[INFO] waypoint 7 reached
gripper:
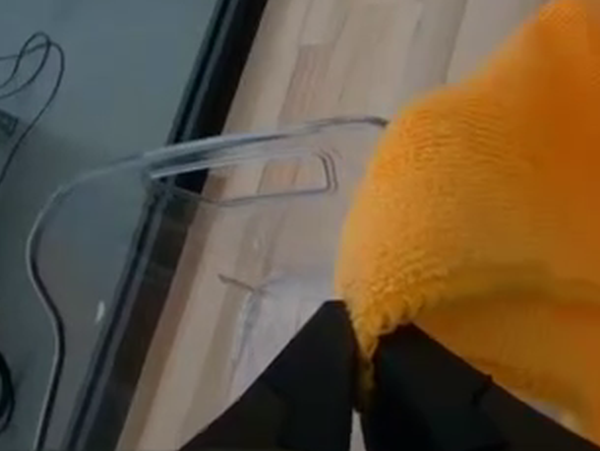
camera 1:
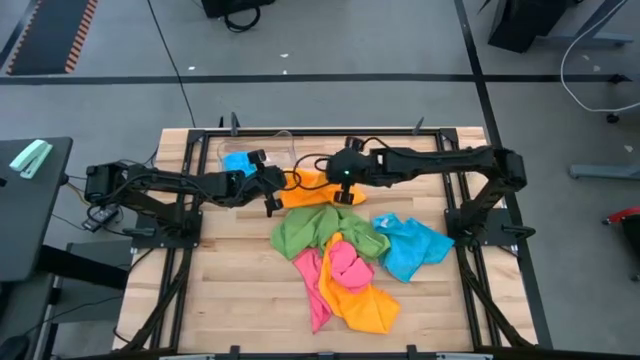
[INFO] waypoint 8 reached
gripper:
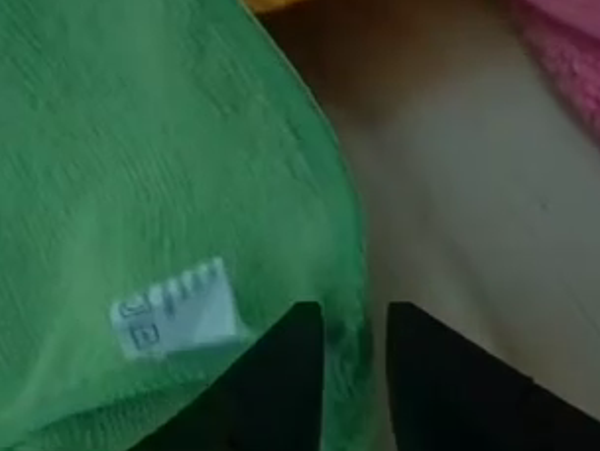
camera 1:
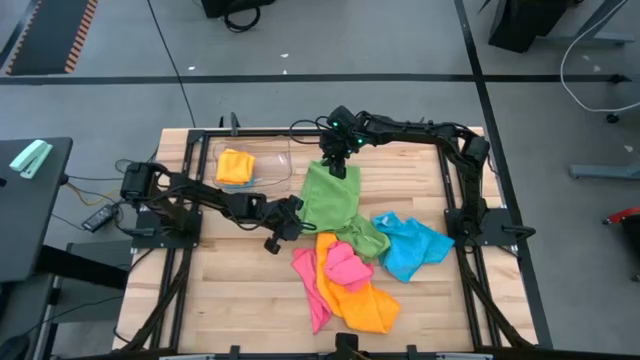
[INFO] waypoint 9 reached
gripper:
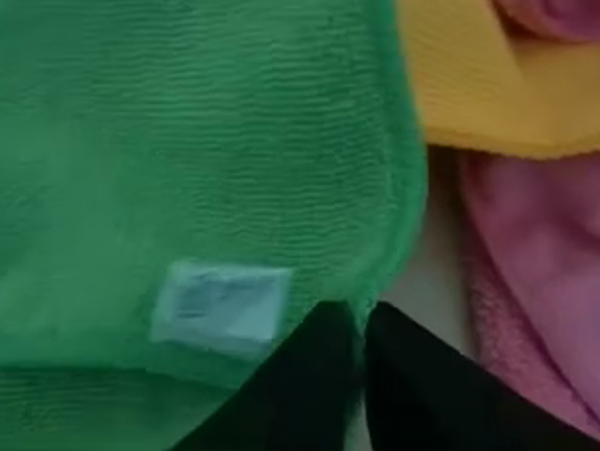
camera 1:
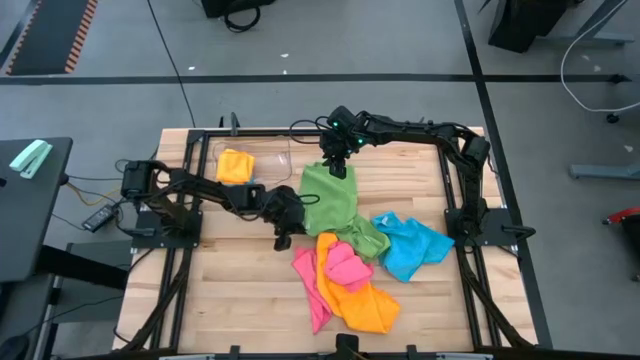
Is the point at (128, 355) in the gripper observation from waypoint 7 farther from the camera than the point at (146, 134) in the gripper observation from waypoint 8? Yes
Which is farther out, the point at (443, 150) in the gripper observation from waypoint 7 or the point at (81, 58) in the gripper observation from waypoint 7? point at (81, 58) in the gripper observation from waypoint 7
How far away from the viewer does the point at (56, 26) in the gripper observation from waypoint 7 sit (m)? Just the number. 2.503
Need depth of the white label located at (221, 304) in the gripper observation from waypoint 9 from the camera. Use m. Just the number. 0.118
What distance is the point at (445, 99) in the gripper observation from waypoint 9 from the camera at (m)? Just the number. 0.133
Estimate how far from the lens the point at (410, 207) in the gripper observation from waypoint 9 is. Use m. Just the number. 0.116
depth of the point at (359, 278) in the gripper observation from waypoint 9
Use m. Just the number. 0.115
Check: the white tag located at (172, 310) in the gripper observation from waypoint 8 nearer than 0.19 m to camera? Yes
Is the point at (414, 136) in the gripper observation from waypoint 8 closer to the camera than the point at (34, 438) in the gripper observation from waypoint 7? Yes
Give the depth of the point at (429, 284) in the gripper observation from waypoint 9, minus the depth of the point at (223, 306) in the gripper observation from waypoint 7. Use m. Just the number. -0.158
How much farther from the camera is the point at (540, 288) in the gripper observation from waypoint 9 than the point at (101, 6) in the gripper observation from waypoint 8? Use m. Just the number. 0.025
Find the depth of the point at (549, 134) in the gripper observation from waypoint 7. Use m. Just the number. 0.133
